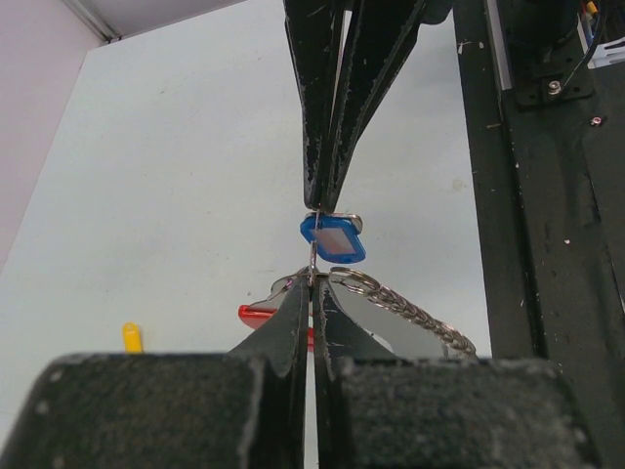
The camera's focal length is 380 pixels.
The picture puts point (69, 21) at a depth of 0.754 m.
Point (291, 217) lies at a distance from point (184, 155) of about 0.219 m.
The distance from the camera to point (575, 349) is 0.310 m.
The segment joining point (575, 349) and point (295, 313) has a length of 0.310 m.
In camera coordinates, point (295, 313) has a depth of 0.103 m.
